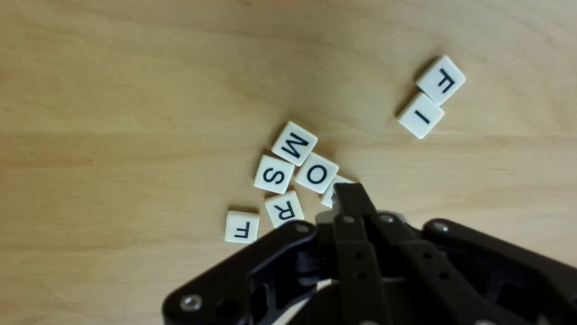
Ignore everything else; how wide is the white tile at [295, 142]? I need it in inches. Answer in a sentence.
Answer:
A grasp on the white tile at [295, 142] requires a jaw opening of about 0.7 inches.
